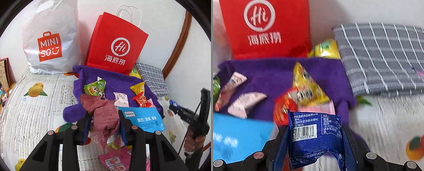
Can you tell me whether the dark blue snack packet at pixel [316, 138] or the folded grey checked cloth at pixel [389, 59] is closer to the camera?
The dark blue snack packet is nearer.
Depth of point [337, 19] from the viewer?
Somewhere near 40.2 centimetres.
What distance is point [380, 31] from the camera at?
36.6 centimetres from the camera.
Is point [419, 8] less than 77 centimetres away from where the picture was taken? Return a boolean.
true
Determine whether point [367, 157] or point [223, 8] is closer to the camera.
I'd say point [367, 157].
What's the camera depth reading for point [367, 28]?
Roughly 36.9 centimetres.
